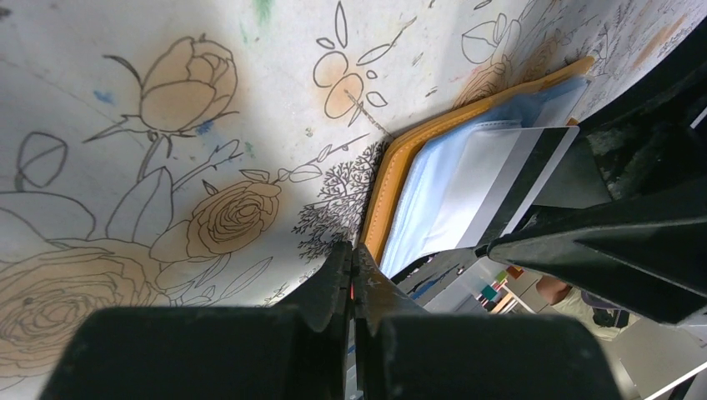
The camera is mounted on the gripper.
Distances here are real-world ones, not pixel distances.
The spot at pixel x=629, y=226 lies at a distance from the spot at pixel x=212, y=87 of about 5.6 in.
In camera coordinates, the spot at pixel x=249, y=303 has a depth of 5.1 in.
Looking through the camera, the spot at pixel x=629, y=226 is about 5.0 in away.
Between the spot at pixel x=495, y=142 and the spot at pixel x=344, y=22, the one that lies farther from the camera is the spot at pixel x=495, y=142.
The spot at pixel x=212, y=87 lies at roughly 2.6 in from the camera.
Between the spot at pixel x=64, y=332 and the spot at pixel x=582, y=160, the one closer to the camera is the spot at pixel x=64, y=332.
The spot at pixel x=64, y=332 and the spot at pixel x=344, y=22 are 3.7 in apart.
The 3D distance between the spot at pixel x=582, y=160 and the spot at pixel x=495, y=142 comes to 2.0 in.
